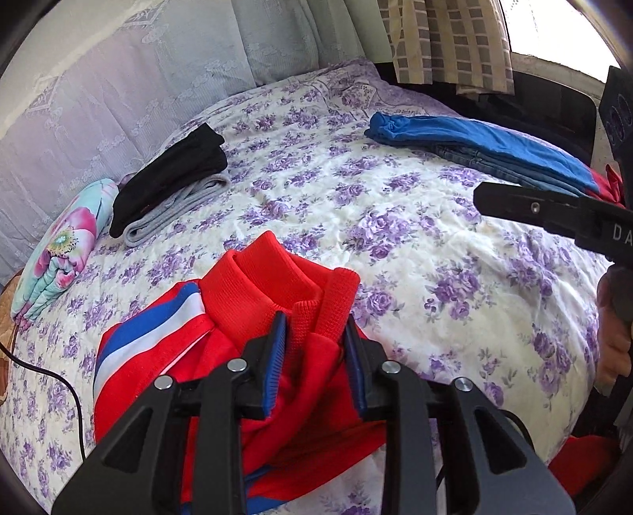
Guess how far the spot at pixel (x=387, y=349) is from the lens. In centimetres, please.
Roughly 14.6 centimetres from the viewpoint.
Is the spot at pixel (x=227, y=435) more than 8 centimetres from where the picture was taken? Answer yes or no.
No
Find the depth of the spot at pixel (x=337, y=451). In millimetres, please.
About 97 millimetres from the camera.
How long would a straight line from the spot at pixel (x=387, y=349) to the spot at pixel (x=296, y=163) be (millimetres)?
Around 369 millimetres.
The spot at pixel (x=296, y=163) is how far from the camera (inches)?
The camera is 16.5 inches from the spot at pixel (x=296, y=163).
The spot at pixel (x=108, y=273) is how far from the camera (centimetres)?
Looks like 32.5 centimetres.
